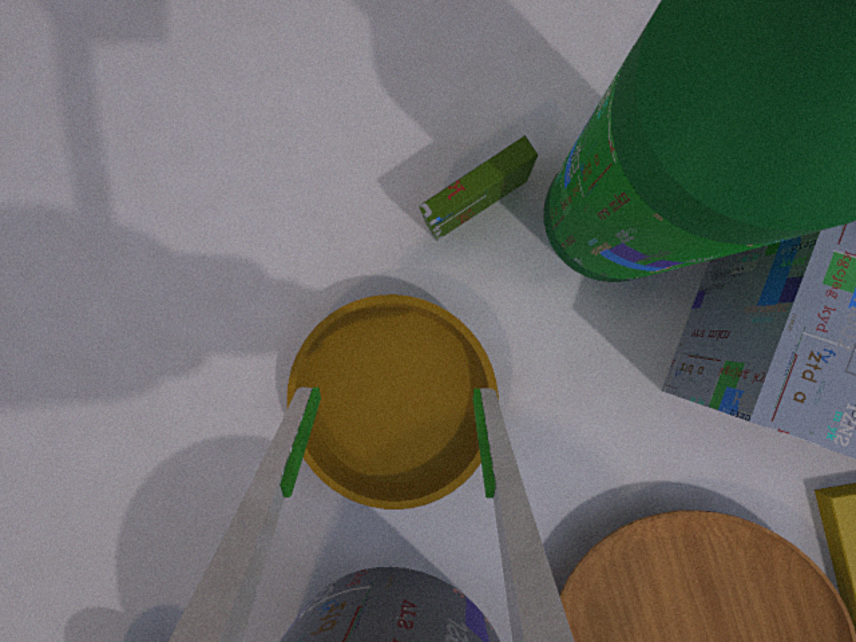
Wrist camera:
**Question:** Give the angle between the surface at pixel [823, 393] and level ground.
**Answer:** 0 degrees

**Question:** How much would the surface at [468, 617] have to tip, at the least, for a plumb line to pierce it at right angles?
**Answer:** 84 degrees

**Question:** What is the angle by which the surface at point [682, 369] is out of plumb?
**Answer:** 0 degrees

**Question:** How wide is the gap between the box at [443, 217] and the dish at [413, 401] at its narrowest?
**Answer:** 0.032m

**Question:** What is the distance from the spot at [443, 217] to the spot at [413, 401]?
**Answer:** 0.093m

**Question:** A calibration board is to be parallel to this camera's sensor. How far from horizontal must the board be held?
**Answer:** 5 degrees

